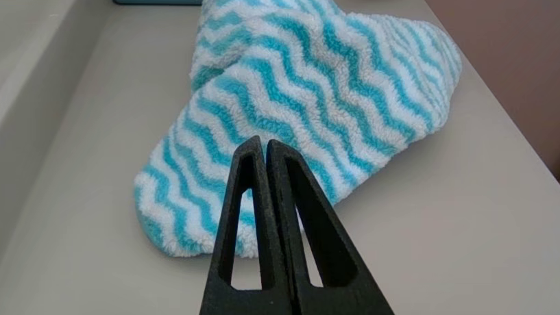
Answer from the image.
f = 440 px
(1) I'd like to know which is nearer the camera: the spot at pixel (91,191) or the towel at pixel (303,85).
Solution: towel at pixel (303,85)
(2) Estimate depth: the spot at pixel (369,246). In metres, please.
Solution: 0.275
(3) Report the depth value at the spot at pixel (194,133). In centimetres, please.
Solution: 25.3
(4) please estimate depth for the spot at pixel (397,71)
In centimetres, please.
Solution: 27.8
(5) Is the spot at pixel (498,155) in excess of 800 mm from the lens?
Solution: No
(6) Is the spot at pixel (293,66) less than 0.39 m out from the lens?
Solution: Yes
